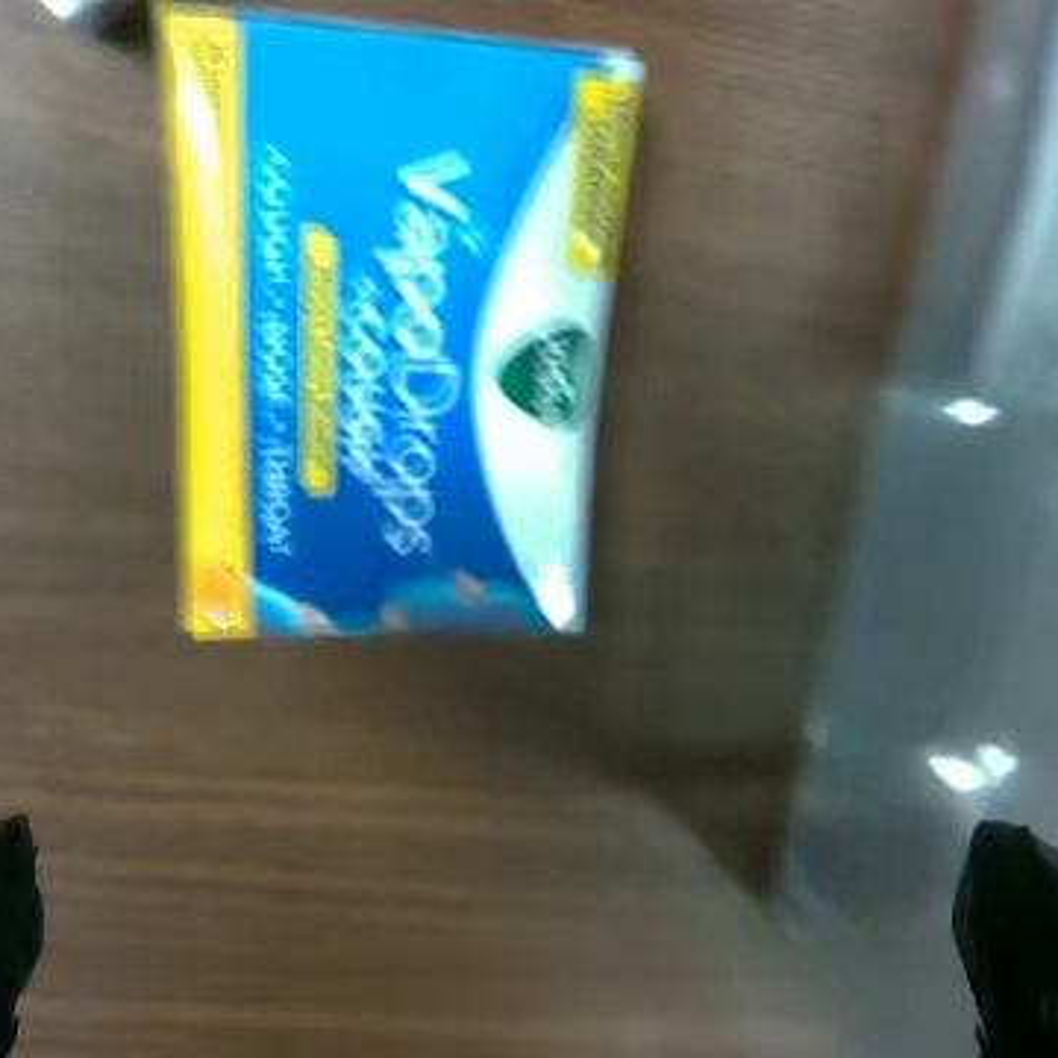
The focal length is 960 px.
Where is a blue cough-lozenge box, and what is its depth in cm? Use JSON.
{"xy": [401, 160], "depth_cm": 16.1}
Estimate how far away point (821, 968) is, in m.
0.300
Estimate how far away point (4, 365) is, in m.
0.188
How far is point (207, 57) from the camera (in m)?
0.151
